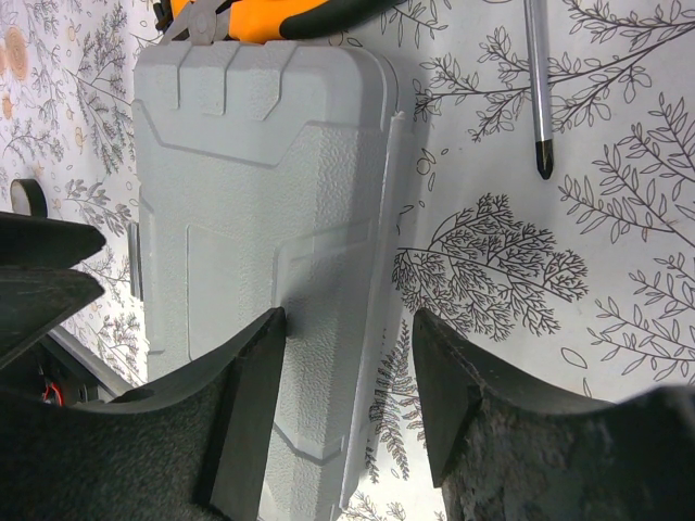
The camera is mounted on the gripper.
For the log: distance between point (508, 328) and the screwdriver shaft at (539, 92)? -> 3.1 inches
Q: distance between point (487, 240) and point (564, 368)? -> That's roughly 2.0 inches.
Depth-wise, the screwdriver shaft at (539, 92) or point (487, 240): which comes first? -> The closer one is the screwdriver shaft at (539, 92).
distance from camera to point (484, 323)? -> Its depth is about 6.2 inches.
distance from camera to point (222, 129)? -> Around 5.8 inches.
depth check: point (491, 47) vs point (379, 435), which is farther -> Point (379, 435), I'd say.
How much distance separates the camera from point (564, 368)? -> Depth: 5.7 inches.
